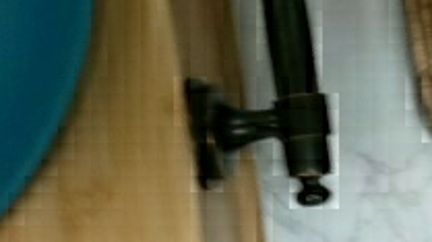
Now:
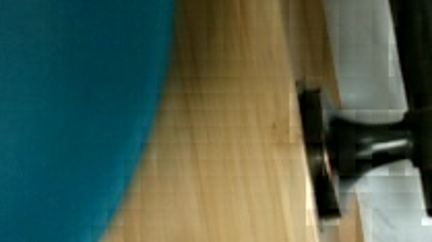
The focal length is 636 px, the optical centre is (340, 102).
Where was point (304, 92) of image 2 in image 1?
[190, 80]
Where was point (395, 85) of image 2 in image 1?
hidden
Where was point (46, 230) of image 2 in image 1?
[2, 161]
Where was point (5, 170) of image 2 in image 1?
out of view
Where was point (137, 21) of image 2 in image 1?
[71, 24]
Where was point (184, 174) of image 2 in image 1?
[101, 132]
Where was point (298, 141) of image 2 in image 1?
[180, 109]
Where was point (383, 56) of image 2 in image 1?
hidden
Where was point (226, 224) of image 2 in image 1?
[128, 165]
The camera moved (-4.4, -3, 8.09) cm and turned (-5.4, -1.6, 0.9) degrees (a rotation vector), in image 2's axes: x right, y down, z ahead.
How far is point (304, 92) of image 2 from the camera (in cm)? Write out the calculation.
Match in image 1: (190, 80)
Lens distortion: small
Corrected for the turn = (190, 80) rotated by (5.4, 1.6, -0.9) degrees = (207, 22)
Disparity in x = 207 - 304 = -97 px
Pixels from centre = 207 - 340 = -133 px
Depth = (focal length * move right - pixels from centre * move ahead) / disparity = (636 * (-4.4) - (-133) * 8.09) / (-97) = (-2798.4 - (-1075.97)) / (-97) = -1722.43 / (-97) = 17.8 cm
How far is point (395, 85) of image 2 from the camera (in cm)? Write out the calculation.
Match in image 1: hidden, so can't triangulate
Estimated depth ~ 29.5 cm
